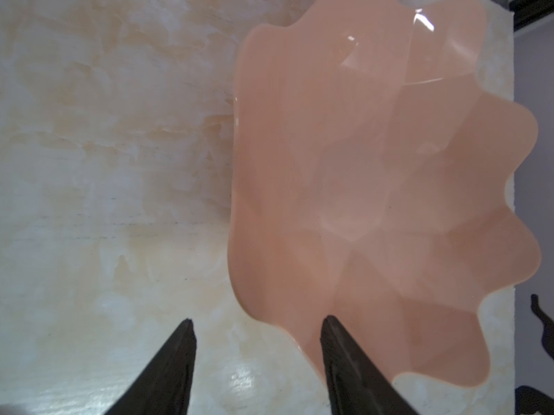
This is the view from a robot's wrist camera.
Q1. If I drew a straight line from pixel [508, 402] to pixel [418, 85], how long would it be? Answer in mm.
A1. 367 mm

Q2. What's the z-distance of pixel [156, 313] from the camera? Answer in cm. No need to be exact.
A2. 15 cm

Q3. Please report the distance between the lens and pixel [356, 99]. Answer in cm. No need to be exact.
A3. 20 cm

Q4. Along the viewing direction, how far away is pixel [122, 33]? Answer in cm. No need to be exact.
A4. 14 cm

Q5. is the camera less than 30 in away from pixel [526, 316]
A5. Yes

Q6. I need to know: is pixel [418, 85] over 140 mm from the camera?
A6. Yes

